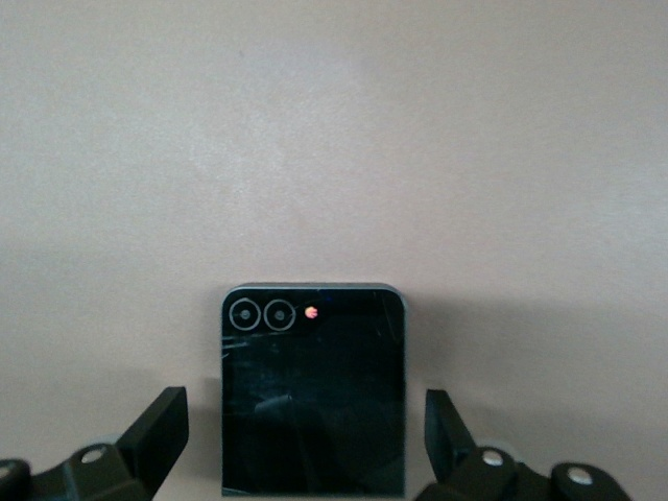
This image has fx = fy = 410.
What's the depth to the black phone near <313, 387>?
Roughly 15.2 cm.

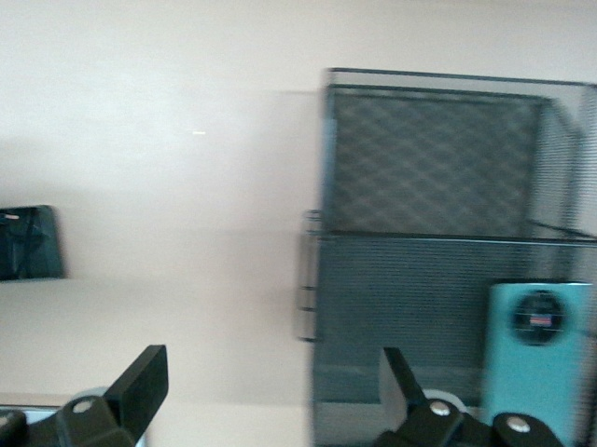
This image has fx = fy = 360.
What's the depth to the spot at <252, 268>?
Roughly 41.1 cm.

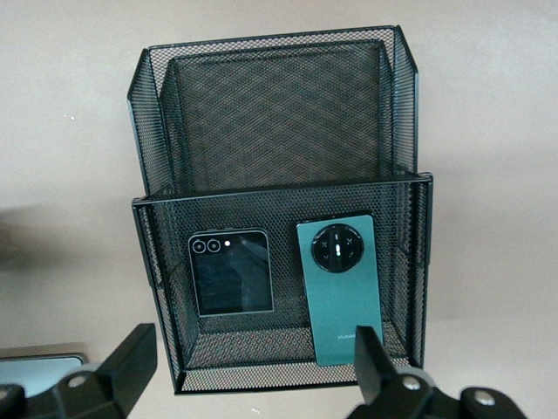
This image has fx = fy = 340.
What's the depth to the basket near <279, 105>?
Roughly 40.1 cm.

